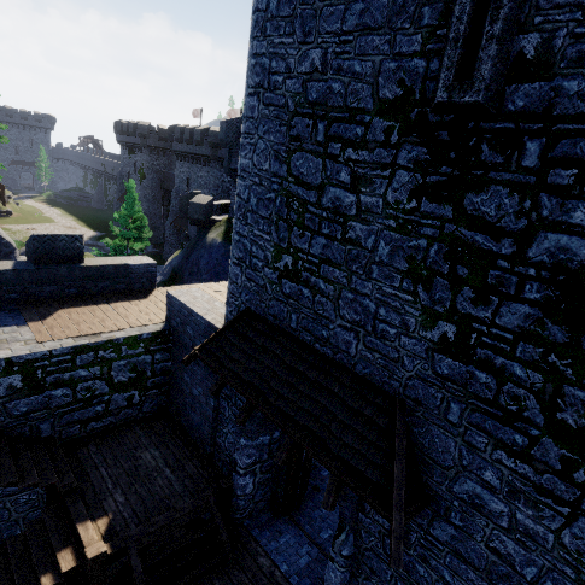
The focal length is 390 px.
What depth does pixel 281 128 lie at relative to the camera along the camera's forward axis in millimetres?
7444

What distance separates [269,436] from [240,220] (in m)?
5.27

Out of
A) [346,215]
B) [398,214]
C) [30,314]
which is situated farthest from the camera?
[30,314]

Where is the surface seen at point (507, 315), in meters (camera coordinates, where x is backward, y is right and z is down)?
(-4.66, 2.71, 0.28)

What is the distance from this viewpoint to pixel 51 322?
11171mm

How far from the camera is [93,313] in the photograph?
1211 centimetres

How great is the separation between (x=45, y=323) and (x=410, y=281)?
33.0 ft

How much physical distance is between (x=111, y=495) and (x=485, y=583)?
8.14m

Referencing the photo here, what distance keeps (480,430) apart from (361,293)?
8.75 ft

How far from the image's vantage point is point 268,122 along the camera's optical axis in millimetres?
7718

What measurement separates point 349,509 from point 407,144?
6311 mm

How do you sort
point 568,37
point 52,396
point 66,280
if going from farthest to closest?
1. point 66,280
2. point 52,396
3. point 568,37

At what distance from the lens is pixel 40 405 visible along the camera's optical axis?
10.1 m

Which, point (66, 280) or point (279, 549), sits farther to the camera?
point (66, 280)

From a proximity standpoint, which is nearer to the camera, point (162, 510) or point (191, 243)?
point (162, 510)

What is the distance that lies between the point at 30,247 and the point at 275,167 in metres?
9.10

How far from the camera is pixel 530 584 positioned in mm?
4797

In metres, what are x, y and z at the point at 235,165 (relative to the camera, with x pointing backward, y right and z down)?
(-27.77, -3.89, -9.06)

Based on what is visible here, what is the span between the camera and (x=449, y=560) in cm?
567

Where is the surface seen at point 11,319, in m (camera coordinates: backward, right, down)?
(-11.17, -7.60, 0.71)

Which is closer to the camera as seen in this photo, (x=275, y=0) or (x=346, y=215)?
(x=346, y=215)

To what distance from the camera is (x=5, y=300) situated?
39.4 feet

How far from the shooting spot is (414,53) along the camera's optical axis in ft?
17.1
